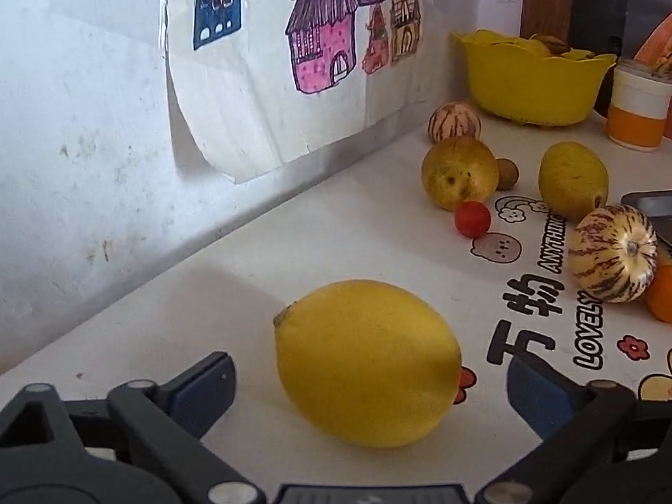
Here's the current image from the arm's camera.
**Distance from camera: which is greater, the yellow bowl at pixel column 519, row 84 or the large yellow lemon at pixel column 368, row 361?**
The yellow bowl

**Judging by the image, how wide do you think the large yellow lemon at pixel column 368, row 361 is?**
5.7 cm

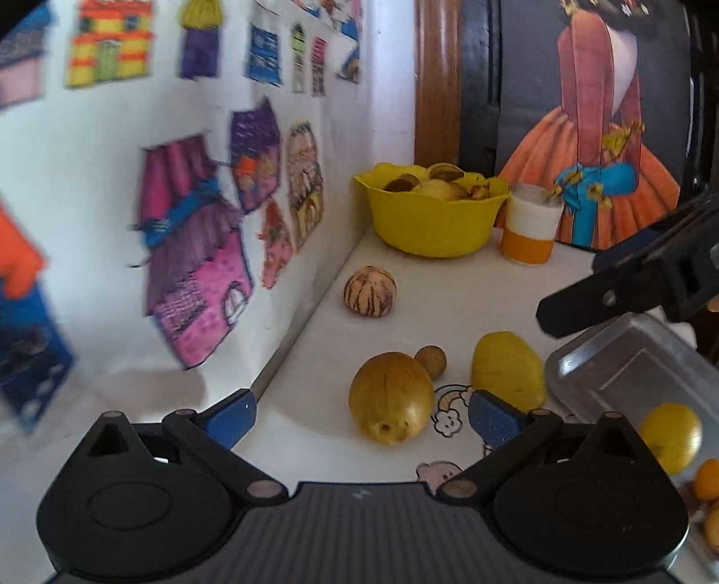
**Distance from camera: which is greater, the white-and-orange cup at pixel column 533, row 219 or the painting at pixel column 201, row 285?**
The white-and-orange cup

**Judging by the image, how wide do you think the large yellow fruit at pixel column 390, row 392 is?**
5.3 cm

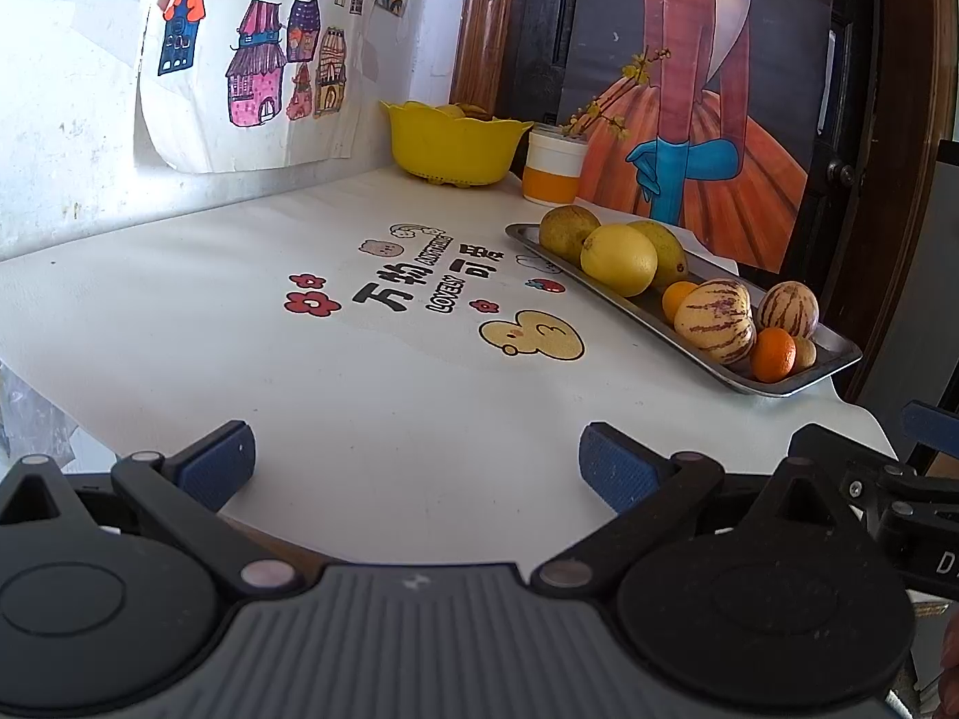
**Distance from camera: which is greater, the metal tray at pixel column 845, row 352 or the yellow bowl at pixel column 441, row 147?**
The yellow bowl

